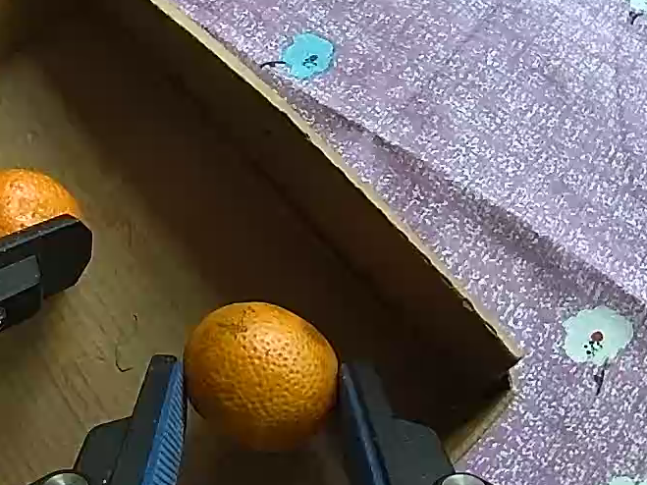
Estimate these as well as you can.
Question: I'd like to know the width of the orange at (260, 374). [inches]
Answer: about 1.2 in

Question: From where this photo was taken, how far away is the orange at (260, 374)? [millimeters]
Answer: about 110 mm

